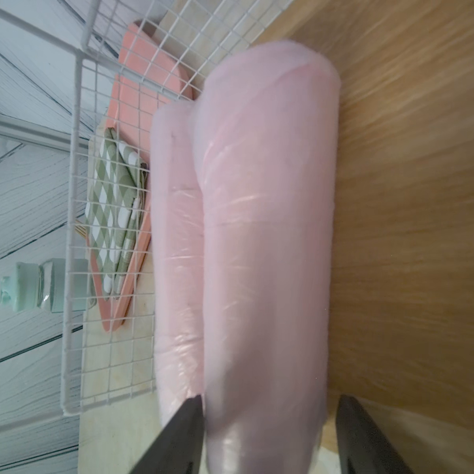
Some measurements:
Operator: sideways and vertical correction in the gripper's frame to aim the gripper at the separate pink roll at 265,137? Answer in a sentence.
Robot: In the tool frame, pointing the fingers straight at the separate pink roll at 265,137 calls for a shift of 3 mm to the left and 81 mm up.
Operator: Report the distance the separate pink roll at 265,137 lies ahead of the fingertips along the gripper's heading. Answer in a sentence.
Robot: In the pointing direction, the distance still to close between the jaws and the separate pink roll at 265,137 is 18 mm.
